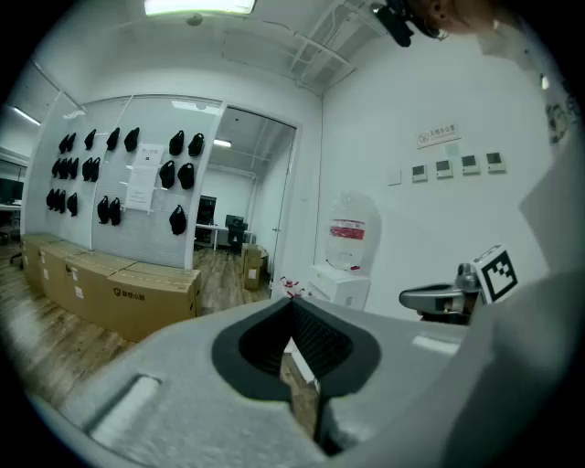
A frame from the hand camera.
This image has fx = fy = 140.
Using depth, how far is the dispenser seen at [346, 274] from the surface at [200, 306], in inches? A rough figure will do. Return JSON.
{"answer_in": 54}
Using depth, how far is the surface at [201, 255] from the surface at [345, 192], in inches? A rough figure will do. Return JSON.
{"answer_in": 152}
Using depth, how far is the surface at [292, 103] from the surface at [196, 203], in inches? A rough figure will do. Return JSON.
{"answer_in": 68}
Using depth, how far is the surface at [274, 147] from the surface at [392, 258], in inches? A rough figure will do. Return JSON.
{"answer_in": 159}
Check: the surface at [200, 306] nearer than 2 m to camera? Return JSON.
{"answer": true}
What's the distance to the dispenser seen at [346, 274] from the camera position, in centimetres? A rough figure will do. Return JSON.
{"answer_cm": 75}
